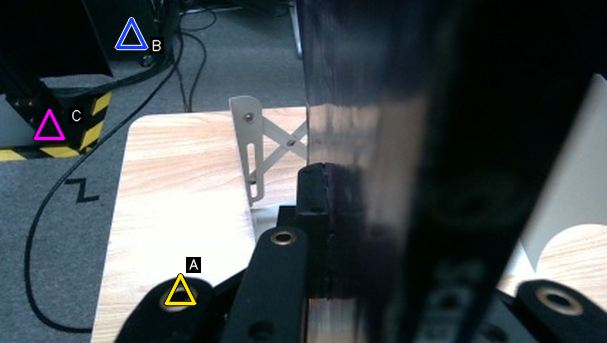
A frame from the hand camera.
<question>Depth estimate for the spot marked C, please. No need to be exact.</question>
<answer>112 cm</answer>
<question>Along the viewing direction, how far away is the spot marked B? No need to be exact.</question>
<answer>128 cm</answer>
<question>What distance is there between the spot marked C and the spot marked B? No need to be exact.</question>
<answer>48 cm</answer>
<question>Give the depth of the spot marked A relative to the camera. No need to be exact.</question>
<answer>6 cm</answer>
